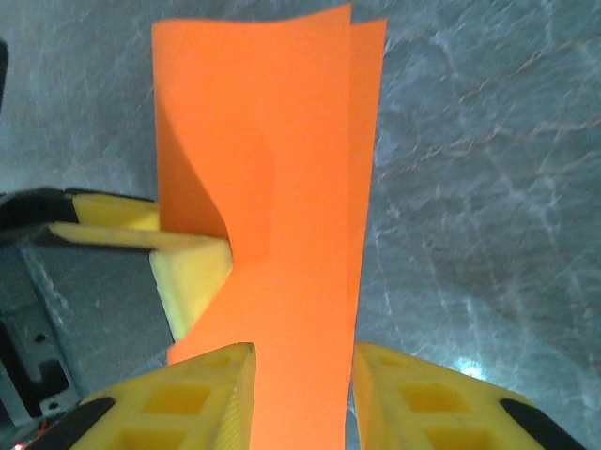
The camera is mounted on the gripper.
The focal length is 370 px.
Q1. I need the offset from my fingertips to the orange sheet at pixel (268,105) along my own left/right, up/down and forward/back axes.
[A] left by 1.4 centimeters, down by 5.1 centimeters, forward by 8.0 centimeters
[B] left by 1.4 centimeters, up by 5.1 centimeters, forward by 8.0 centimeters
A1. [B] left by 1.4 centimeters, up by 5.1 centimeters, forward by 8.0 centimeters

